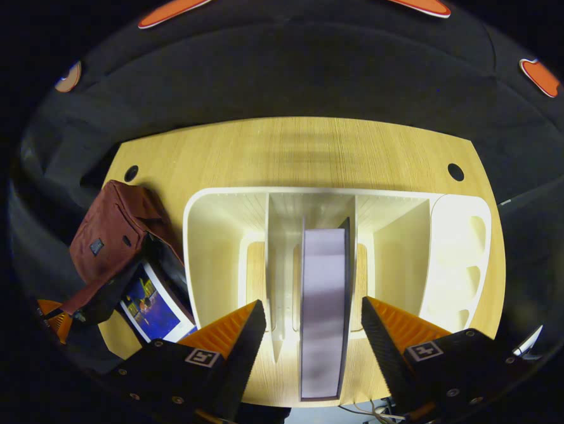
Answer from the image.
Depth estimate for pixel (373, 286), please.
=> 30.8 centimetres
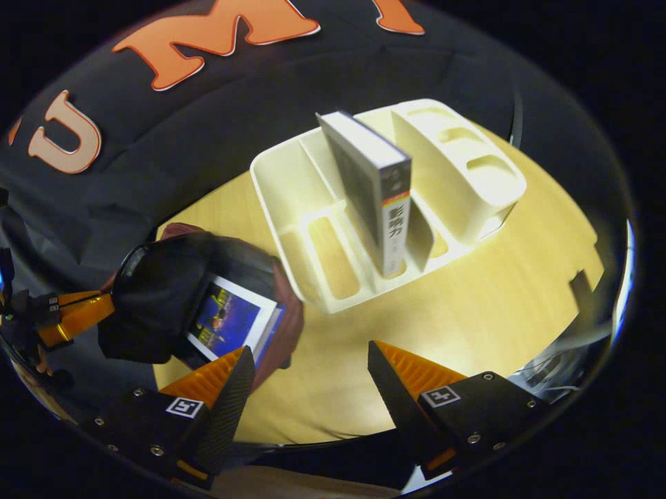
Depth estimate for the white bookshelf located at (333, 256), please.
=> 40.0 centimetres
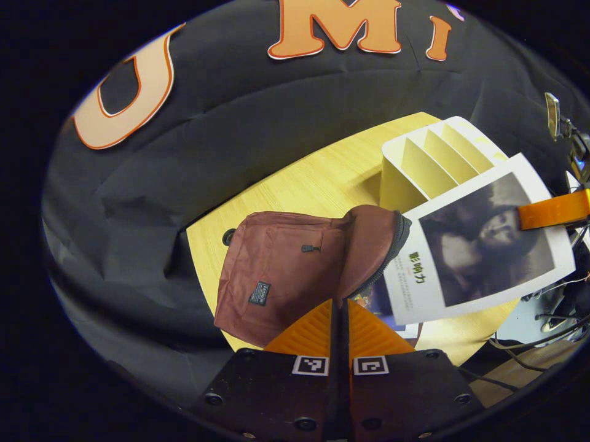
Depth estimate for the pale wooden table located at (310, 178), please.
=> 55.2 centimetres
